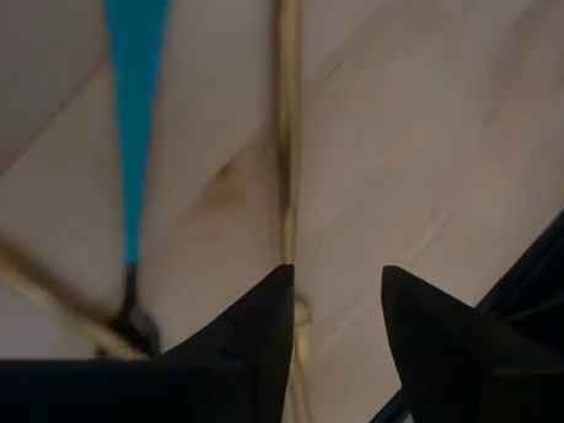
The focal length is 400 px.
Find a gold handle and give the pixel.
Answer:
(288, 138)

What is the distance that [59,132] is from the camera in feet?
0.394

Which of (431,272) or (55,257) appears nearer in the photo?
(55,257)

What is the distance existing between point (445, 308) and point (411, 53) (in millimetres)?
108

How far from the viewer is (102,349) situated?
14.7 cm

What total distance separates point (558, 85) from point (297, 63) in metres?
0.130

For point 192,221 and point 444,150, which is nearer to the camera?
point 192,221

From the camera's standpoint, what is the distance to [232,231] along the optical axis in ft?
0.488

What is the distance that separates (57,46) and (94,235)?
0.057m

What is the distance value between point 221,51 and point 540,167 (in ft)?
0.537

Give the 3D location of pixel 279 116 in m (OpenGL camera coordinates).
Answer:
(-0.001, 0.033, -0.139)

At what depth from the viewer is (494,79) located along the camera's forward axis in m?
0.164

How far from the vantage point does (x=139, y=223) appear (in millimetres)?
136

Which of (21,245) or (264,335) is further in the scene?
(21,245)

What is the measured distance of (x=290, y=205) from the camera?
0.153 m

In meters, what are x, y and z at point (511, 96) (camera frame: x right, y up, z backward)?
(0.102, 0.051, -0.170)

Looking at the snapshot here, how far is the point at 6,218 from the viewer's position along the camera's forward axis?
0.123 metres

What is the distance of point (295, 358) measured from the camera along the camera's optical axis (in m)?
0.179

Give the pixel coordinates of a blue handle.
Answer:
(135, 102)
